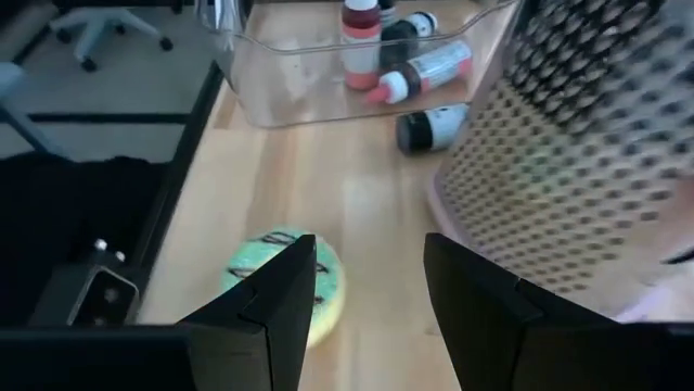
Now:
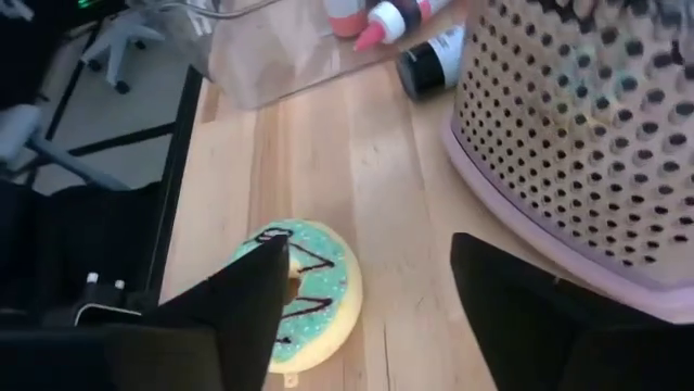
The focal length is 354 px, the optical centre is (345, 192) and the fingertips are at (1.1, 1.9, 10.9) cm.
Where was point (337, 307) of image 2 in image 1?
[327, 305]
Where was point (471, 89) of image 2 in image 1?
[459, 158]
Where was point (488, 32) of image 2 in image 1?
[482, 124]
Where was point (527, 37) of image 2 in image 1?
[507, 136]
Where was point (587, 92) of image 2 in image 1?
[538, 180]
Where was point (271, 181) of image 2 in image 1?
[273, 192]
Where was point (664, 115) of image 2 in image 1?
[581, 204]
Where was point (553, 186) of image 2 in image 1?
[505, 239]
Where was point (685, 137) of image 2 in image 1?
[590, 220]
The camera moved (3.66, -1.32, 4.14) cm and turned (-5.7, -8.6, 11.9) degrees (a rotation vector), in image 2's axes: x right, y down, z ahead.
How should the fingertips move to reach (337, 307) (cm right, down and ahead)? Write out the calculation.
In image 1: (327, 305)
Lens distortion: small
Corrected for the turn = (327, 305) rotated by (5.7, 8.6, -11.9) degrees = (399, 264)
Shift in x = 399 - 337 = 62 px
Pixels from centre = 399 - 345 = 54 px
Depth = (focal length · move right - pixels from centre · move ahead) / shift = (354 · 3.66 - 54 · 4.14) / 62 = (1295.64 - 223.56) / 62 = 1072.08 / 62 = 17.3 cm
Right of the camera = (x - centre x) · depth / focal length = (337 - 345) · 17.3 / 354 = -0.4 cm
Down from the camera = (y - centre y) · depth / focal length = (307 - 192) · 17.3 / 354 = 5.6 cm
Offset = (right, down, depth) - fingertips = (-0.4, 5.6, 17.3) - (1.1, 1.9, 10.9) = (-1.5, 3.7, 6.4) cm
Would closing now pinch that exact spot? no
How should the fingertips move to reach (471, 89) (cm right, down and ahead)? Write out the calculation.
In image 1: (459, 158)
Lens distortion: small
Corrected for the turn = (459, 158) rotated by (5.7, 8.6, -11.9) degrees = (509, 88)
Shift in x = 509 - 471 = 38 px
Pixels from centre = 509 - 345 = 164 px
Depth = (focal length · move right - pixels from centre · move ahead) / shift = (354 · 3.66 - 164 · 4.14) / 38 = (1295.64 - 678.96) / 38 = 616.68 / 38 = 16.2 cm
Right of the camera = (x - centre x) · depth / focal length = (471 - 345) · 16.2 / 354 = 5.8 cm
Down from the camera = (y - centre y) · depth / focal length = (89 - 192) · 16.2 / 354 = -4.7 cm
Offset = (right, down, depth) - fingertips = (5.8, -4.7, 16.2) - (1.1, 1.9, 10.9) = (4.7, -6.6, 5.3) cm
Would closing now pinch that exact spot? no
